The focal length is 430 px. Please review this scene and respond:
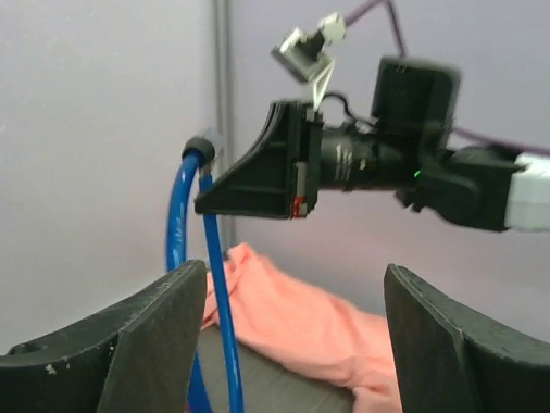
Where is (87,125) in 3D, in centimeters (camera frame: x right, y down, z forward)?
(-30.6, -13.2, 71.9)

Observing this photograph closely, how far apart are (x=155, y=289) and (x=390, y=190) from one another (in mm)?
302

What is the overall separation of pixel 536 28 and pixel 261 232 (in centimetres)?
65.4

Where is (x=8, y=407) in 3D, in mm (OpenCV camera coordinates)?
(-33, 25, 53)

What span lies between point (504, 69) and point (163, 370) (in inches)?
26.29

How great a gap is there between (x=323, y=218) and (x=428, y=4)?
43.1 centimetres

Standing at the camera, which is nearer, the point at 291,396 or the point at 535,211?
the point at 535,211

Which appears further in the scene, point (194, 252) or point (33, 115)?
point (194, 252)

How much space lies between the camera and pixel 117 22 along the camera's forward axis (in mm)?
719

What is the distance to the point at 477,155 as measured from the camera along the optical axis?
0.340 meters

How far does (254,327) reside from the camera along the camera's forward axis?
2.451ft

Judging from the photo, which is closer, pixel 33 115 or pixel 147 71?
pixel 33 115

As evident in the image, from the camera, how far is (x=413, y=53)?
679 mm

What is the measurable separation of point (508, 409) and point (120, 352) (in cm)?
6.6

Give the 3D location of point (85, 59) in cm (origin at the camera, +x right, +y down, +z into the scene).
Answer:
(-29.6, -23.0, 69.1)

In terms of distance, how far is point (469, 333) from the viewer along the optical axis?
0.081 m

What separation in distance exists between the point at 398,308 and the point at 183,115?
2.665ft

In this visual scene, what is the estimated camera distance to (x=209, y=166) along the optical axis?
0.359 meters

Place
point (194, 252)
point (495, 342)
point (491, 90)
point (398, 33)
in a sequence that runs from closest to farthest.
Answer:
point (495, 342) < point (491, 90) < point (398, 33) < point (194, 252)

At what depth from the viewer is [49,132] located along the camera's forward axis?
673mm

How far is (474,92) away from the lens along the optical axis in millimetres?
641

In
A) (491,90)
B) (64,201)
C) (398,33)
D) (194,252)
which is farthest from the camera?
(194,252)

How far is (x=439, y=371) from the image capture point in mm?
88
